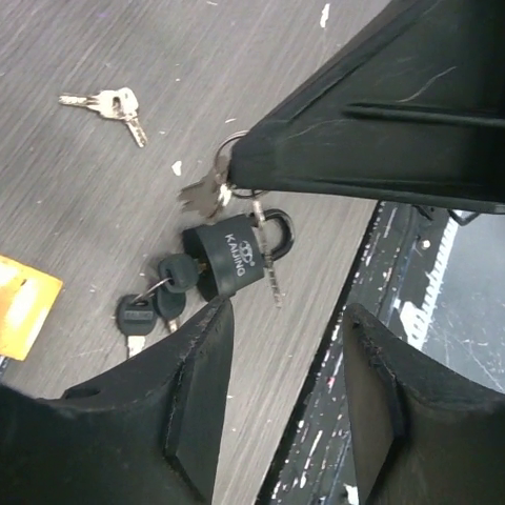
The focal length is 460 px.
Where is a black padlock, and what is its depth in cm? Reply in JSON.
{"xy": [222, 242], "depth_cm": 32.6}
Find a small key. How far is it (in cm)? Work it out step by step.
Pixel: (179, 268)
Edge pixels: (159, 273), (199, 273)
Apparent span = 199 - 159 = 40 px
Actual span ≈ 2.8 cm
Distance from the camera = focal length · actual span / apparent span = 460 · 2.8 / 40 = 32.2 cm
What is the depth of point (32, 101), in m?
0.28
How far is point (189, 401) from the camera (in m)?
0.08
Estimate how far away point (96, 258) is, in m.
0.30
